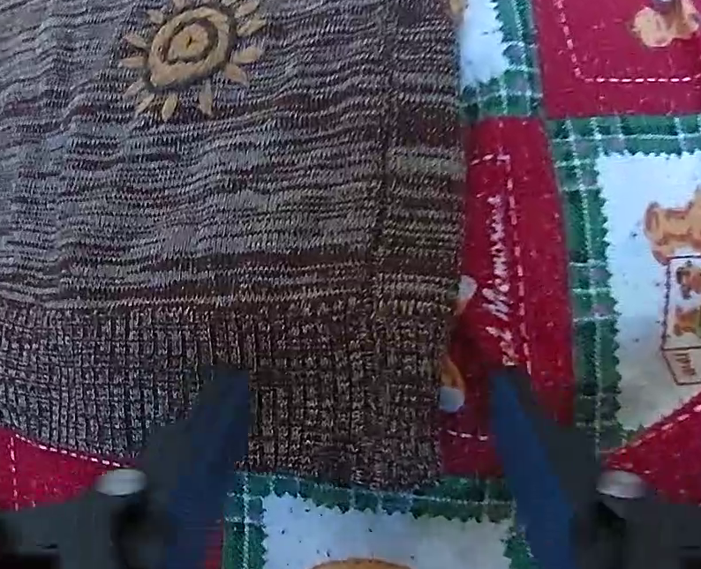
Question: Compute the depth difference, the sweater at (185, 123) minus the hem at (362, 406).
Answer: 0.033 metres farther.

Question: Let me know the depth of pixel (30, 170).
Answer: It's about 0.169 metres away.

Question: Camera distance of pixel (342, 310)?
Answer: Roughly 0.132 metres from the viewpoint.

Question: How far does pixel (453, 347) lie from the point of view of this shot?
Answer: That's 0.127 metres.

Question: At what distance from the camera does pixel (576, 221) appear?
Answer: I'd say 0.131 metres.

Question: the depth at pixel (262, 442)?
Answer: Around 0.133 metres.

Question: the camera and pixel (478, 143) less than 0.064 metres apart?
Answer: no

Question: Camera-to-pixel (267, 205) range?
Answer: Pixel (267, 205) sits about 0.144 metres away.

